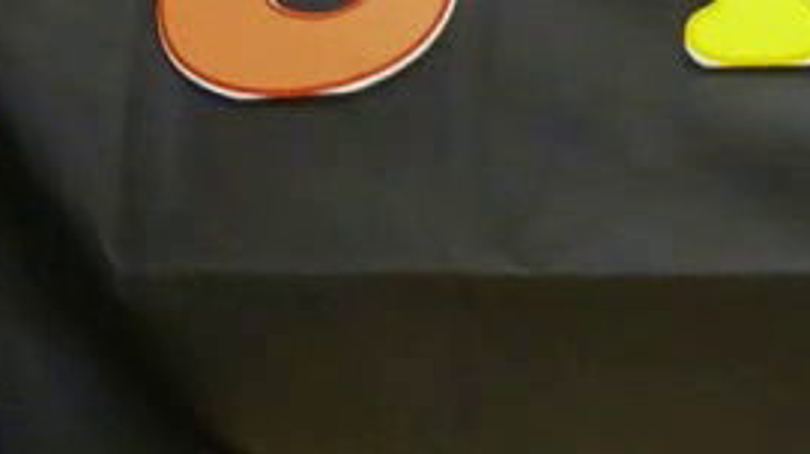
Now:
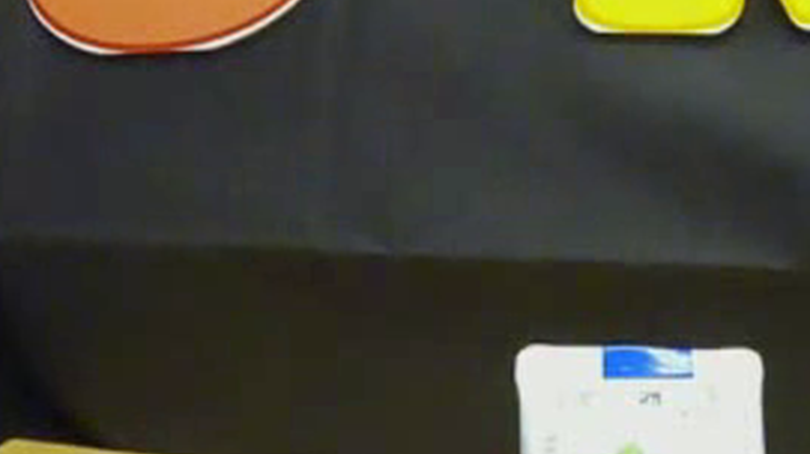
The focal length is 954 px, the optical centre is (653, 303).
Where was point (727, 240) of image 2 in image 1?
out of view
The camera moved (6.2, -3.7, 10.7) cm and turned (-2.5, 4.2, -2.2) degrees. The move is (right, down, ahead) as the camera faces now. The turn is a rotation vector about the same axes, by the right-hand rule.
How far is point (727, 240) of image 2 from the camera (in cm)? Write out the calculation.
Same point in image 1: out of view, so can't triangulate
Depth by eye ≈ 61.8 cm
